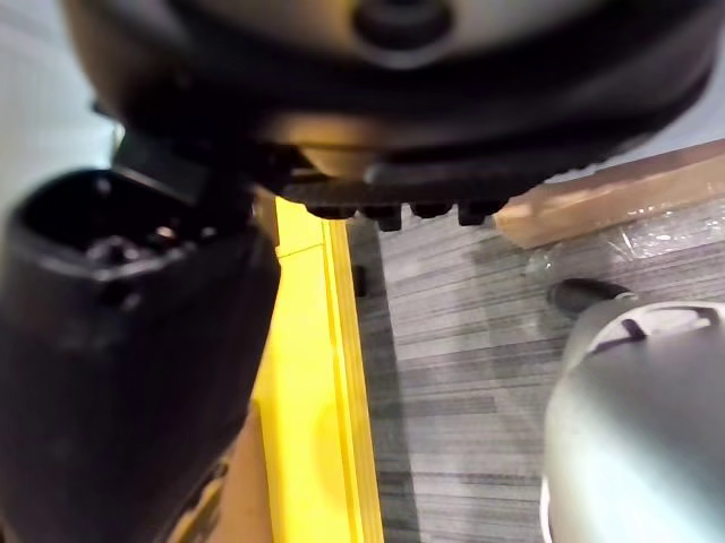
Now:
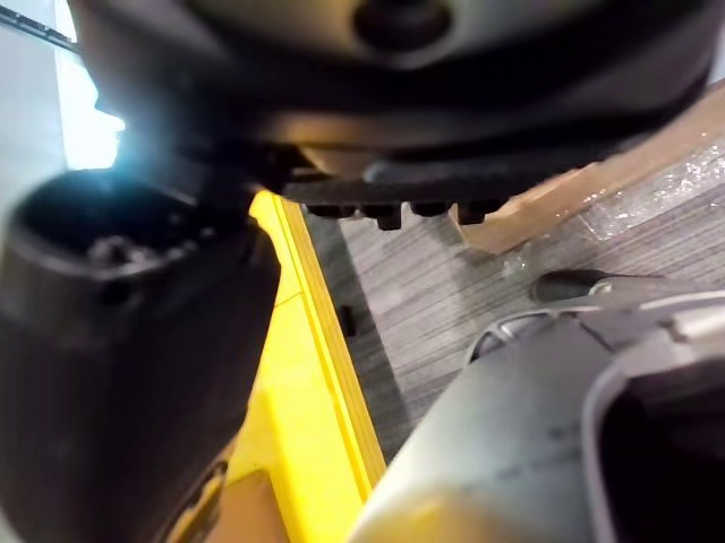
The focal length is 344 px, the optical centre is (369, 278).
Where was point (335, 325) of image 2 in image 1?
[349, 282]
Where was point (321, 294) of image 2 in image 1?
[341, 250]
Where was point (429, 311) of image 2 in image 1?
[443, 290]
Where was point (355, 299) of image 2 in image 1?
[372, 261]
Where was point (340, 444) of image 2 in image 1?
[330, 393]
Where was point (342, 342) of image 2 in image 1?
[352, 300]
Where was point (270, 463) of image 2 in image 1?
[262, 396]
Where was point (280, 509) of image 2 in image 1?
[263, 438]
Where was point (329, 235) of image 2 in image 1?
hidden
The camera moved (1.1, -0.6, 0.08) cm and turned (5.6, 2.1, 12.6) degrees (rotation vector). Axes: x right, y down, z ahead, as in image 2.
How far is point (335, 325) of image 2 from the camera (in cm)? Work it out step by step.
Same point in image 1: (349, 282)
Lens distortion: small
Without the rotation = (349, 282) rotated by (-5.6, -2.1, -12.6) degrees = (341, 321)
Disparity in x = 341 − 335 = 6 px, too small to triangulate
Estimated depth ≈ 61.7 cm
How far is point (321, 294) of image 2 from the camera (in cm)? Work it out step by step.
Same point in image 1: (341, 250)
Lens distortion: small
Without the rotation = (341, 250) rotated by (-5.6, -2.1, -12.6) degrees = (327, 292)
Disparity in x = 327 − 321 = 6 px, too small to triangulate
Estimated depth ≈ 61.2 cm
